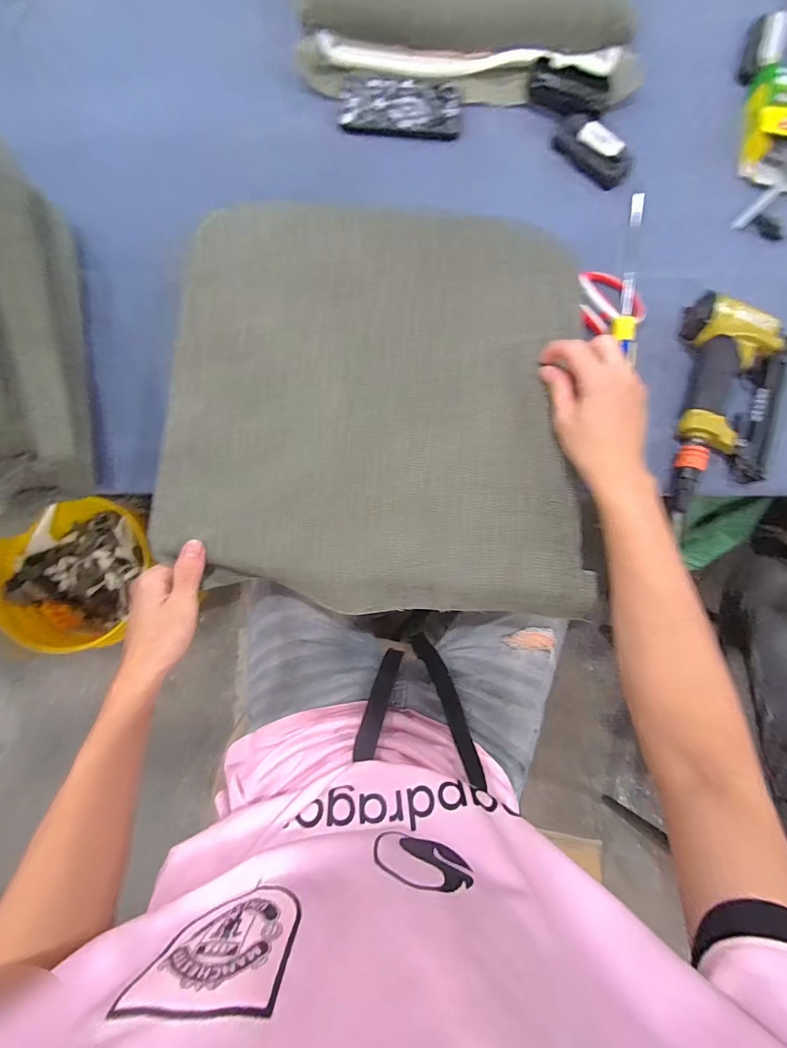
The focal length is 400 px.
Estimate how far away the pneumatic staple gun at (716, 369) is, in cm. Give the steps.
Opposite edges: (701, 296), (686, 512)
Physical size across the view ≈ 25.0 cm
Size in the image = √((701 − 686)² + (512 − 296)²) = 217 px
Depth = focal length × physical size ÷ size in the image = 400 × 25.0 ÷ 217 = 46.1 cm
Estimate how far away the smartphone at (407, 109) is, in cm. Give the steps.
Opposite edges: (339, 103), (462, 113)
Physical size across the view ≈ 16.3 cm
Size in the image = √((462 − 339)² + (113 − 103)²) = 123 px
Depth = focal length × physical size ÷ size in the image = 400 × 16.3 ÷ 123 = 53.0 cm
